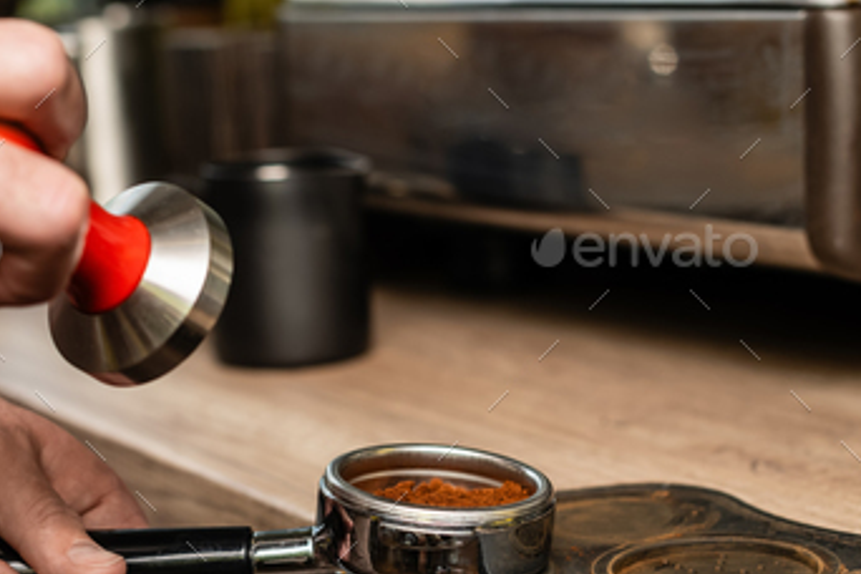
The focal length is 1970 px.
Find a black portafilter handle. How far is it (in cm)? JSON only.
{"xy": [134, 545], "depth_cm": 60.4}
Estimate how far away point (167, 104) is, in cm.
114.8
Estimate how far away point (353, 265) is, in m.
0.850
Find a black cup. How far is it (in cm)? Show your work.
Location: (293, 255)
Opposite edges: (290, 149), (295, 366)
Span in pixels = √((295 - 290)² + (366 - 149)²) = 217 px
Real span ≈ 9.2 cm
Distance from the camera = focal length · real span / span in pixels = 1970 · 9.2 / 217 = 83.5 cm
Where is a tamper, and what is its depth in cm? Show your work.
Location: (139, 280)
Opposite edges: (122, 192), (159, 376)
Span in pixels = √((159 - 122)² + (376 - 192)²) = 188 px
Real span ≈ 5.3 cm
Distance from the camera = focal length · real span / span in pixels = 1970 · 5.3 / 188 = 55.5 cm
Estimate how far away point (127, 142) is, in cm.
111.1
